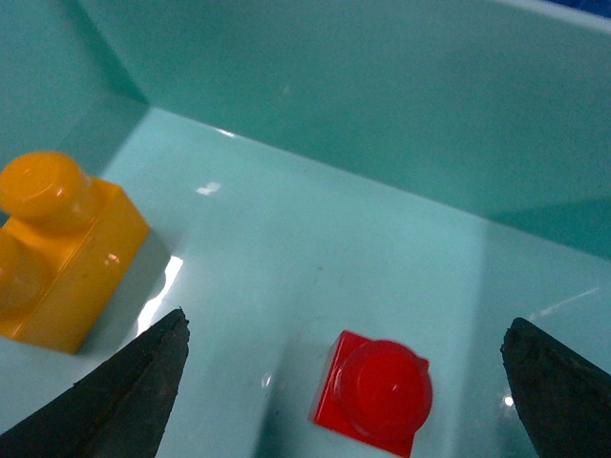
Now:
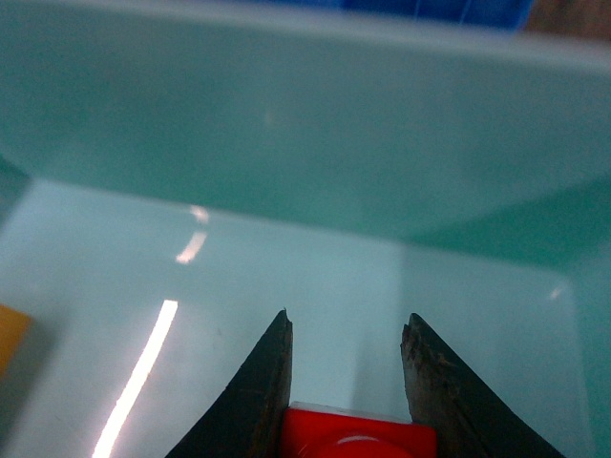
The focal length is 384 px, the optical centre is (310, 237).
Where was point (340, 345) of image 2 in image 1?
[424, 296]
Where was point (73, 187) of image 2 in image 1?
[187, 119]
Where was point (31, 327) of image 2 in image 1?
[150, 237]
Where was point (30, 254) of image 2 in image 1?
[147, 173]
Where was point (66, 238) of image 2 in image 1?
[180, 164]
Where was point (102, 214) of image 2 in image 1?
[214, 148]
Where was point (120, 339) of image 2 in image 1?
[230, 259]
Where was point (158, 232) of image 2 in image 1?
[265, 172]
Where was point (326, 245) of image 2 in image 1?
[417, 209]
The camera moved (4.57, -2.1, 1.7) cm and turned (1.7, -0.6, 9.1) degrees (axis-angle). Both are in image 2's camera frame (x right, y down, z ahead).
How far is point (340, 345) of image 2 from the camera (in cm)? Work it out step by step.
In image 1: (424, 296)
Lens distortion: small
Without the rotation = (424, 296) rotated by (-1.7, 0.6, -9.1) degrees = (438, 289)
Parallax in x = 438 − 340 = 98 px
Pixels from centre = 438 − 310 = 128 px
Depth = (focal length × move right − pixels from centre × move ahead) ÷ parallax = (384 × 4.57 − 128 × 1.7) ÷ 98 = (1754.88 − 217.6) ÷ 98 = 1537.28 ÷ 98 = 15.7 cm
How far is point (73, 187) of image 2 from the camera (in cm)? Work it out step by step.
In image 1: (187, 119)
Lens distortion: small
Without the rotation = (187, 119) rotated by (-1.7, 0.6, -9.1) degrees = (176, 152)
Parallax in x = 176 − 73 = 103 px
Pixels from centre = 176 − 310 = -134 px
Depth = (focal length × move right − pixels from centre × move ahead) ÷ parallax = (384 × 4.57 − (-134) × 1.7) ÷ 103 = (1754.88 − (-227.8)) ÷ 103 = 1982.68 ÷ 103 = 19.2 cm
